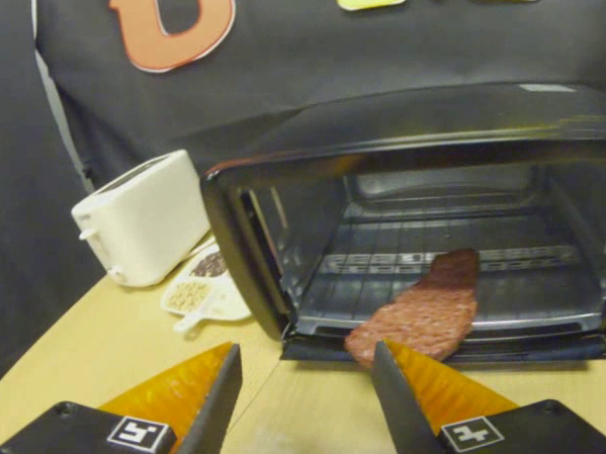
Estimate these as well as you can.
How far apart are the spot at pixel (132, 189) and the spot at pixel (415, 316) in real space, point to point? 40.7 cm
Tell which is farther away: the spot at pixel (317, 159) or the spot at pixel (415, 316). The spot at pixel (415, 316)
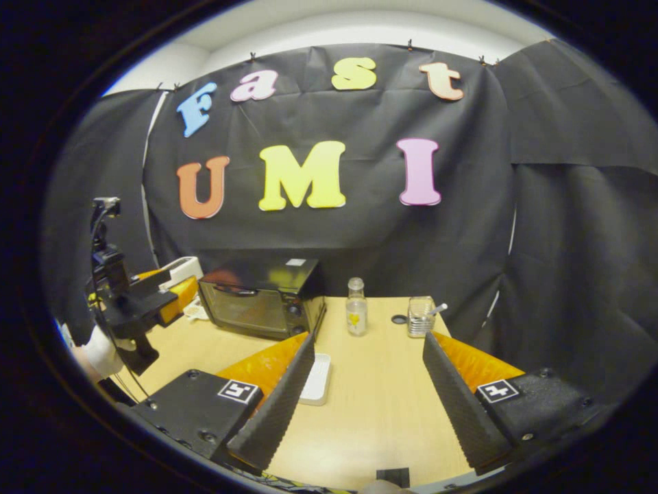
How far apart are the oven located at (261, 302) and the white rectangular dish located at (317, 379) in real space, point to point? 25.7 cm
Tell which is farther away: the spot at pixel (225, 185) or the white rectangular dish located at (317, 379). The spot at pixel (225, 185)
